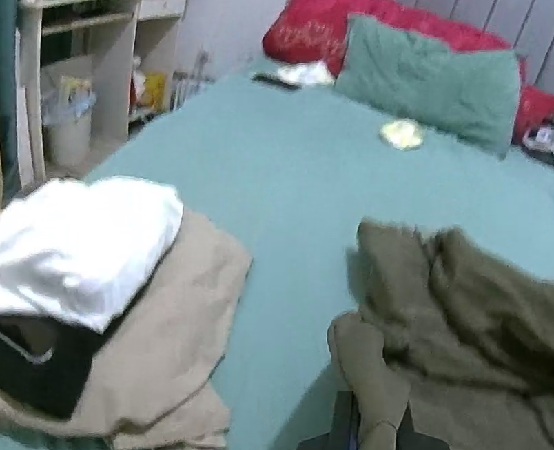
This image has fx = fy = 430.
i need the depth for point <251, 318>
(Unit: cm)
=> 50.1 centimeters
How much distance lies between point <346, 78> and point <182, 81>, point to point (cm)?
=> 105.5 centimeters
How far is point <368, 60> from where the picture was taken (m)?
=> 1.343 meters
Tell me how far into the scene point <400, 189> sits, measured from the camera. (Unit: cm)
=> 85.5 centimeters
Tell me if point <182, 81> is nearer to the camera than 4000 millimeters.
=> yes
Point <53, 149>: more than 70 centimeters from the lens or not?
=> yes
